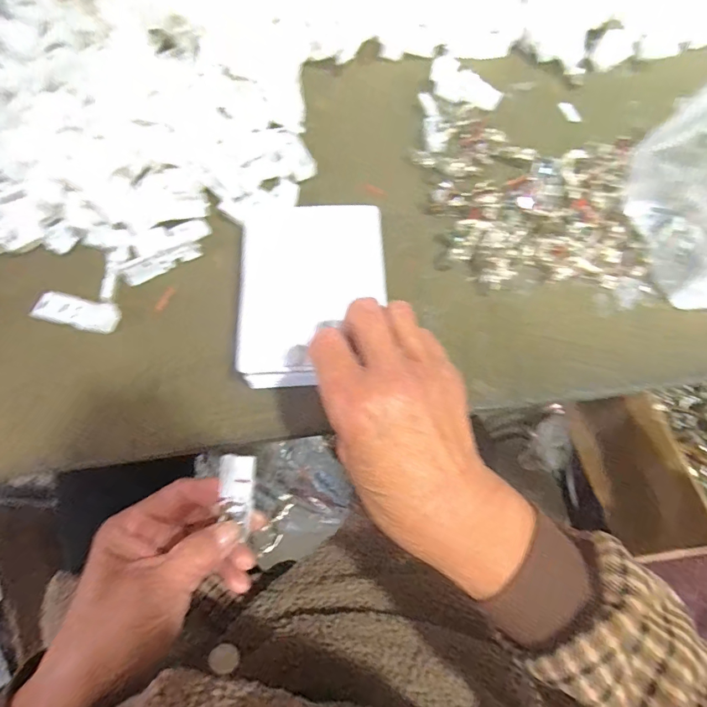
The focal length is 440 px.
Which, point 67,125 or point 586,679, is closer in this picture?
point 586,679

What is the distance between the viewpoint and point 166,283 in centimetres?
32.9

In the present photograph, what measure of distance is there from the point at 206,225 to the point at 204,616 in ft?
1.06

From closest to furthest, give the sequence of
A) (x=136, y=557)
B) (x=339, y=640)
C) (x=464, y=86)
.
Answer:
(x=136, y=557), (x=339, y=640), (x=464, y=86)

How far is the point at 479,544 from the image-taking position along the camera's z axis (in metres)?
0.21

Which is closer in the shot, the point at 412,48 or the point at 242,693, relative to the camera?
the point at 242,693

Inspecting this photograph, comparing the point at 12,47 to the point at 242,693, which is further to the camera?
the point at 12,47

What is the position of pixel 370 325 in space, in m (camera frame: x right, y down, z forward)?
(0.009, -0.015, 0.227)

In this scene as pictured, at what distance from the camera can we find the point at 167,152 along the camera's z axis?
1.123 feet

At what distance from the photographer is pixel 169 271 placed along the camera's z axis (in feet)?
1.09

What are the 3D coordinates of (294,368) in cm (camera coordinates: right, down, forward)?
(-3.8, 1.0, 27.9)

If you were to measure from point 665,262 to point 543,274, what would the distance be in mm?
99

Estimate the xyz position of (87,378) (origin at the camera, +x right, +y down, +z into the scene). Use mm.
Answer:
(-184, 17, 302)

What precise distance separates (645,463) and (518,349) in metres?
0.18

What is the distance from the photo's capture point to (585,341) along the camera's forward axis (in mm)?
317

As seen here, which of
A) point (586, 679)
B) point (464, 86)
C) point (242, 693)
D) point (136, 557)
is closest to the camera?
point (586, 679)

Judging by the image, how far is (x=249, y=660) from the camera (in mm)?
319

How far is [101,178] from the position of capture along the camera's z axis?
1.049 ft

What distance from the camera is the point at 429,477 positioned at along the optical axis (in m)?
0.21

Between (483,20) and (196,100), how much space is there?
0.28 metres

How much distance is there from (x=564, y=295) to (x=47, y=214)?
15.52 inches

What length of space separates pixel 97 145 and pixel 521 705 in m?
0.52

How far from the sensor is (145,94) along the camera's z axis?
361mm
